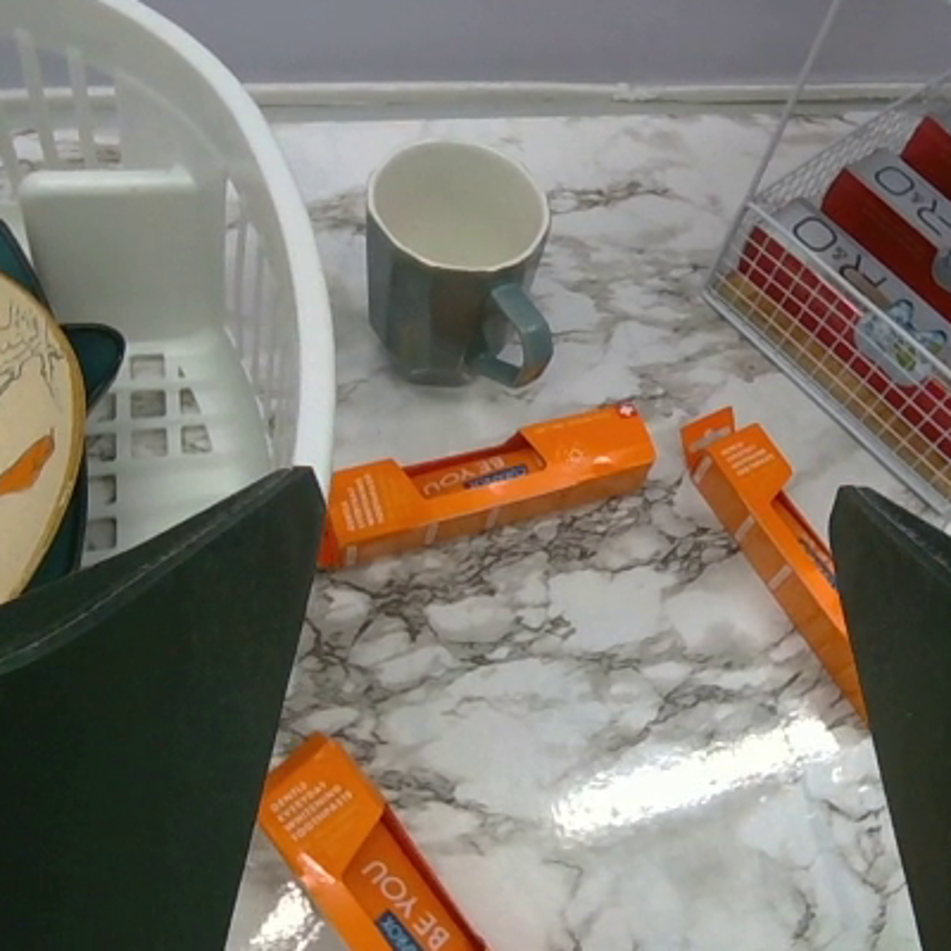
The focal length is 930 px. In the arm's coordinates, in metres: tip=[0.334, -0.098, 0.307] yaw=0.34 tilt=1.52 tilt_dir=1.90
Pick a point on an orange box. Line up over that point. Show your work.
Orange box: pixel (329, 821)
Where the gripper would land: (428, 853)
Gap right in the image ≈ -0.040 m
Gap up in the image ≈ 0.003 m
Image right, in the arm's axes = (cos(yaw), sin(yaw)) = (cos(0.34), sin(0.34)) = (0.943, 0.333)
Image up, in the arm's axes = (-sin(yaw), cos(yaw)) = (-0.333, 0.943)
Move = gap right × image right + gap up × image up = -0.040 × (0.943, 0.333) + 0.003 × (-0.333, 0.943) = (-0.039, -0.010) m
New position = tip + move = (0.334, -0.098) + (-0.039, -0.010) = (0.295, -0.108) m
Distance to move = √((-0.039)² + (-0.010)²) = 0.040 m
Lined up before the move (within 0.02 m)? 0.040 ≥ 0.02, so no
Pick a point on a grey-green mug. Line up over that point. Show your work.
Grey-green mug: pixel (455, 212)
Where the gripper would land: (428, 853)
Gap right in the image ≈ -0.026 m (measured in the arm's xy plane; from this camera angle, the point appears right of the landing spot)
Gap up in the image ≈ 0.260 m
Image right, in the arm's axes = (cos(yaw), sin(yaw)) = (cos(0.34), sin(0.34)) = (0.943, 0.333)
Image up, in the arm's axes = (-sin(yaw), cos(yaw)) = (-0.333, 0.943)
Move = gap right × image right + gap up × image up = -0.026 × (0.943, 0.333) + 0.260 × (-0.333, 0.943) = (-0.111, 0.237) m
New position = tip + move = (0.334, -0.098) + (-0.111, 0.237) = (0.223, 0.139) m
Distance to move = √((-0.111)² + 0.237²) = 0.262 m
Lined up before the move (within 0.02 m)? 0.262 ≥ 0.02, so no
